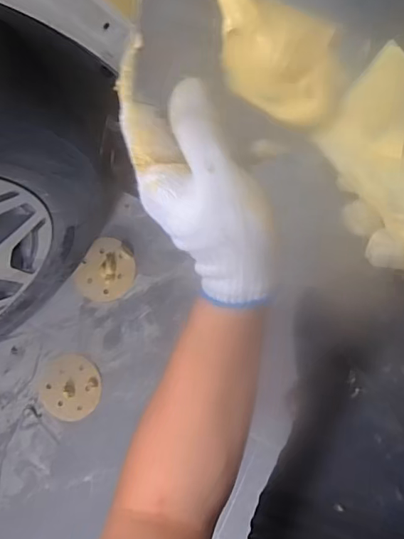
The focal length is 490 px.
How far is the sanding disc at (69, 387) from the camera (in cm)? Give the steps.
Edge pixels: (69, 353), (69, 422)
Real size ≈ 12.6 cm
Size in the image = 422 - 353 = 69 px
Distance = focal length * real size / size in the image = 490 * 12.6 / 69 = 89.5 cm
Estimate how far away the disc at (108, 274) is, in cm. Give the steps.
Edge pixels: (126, 245), (89, 300)
Real size ≈ 12.3 cm
Size in the image = sqrt((126 - 89)^2 + (300 - 245)^2) = 66 px
Distance = focal length * real size / size in the image = 490 * 12.3 / 66 = 91.3 cm
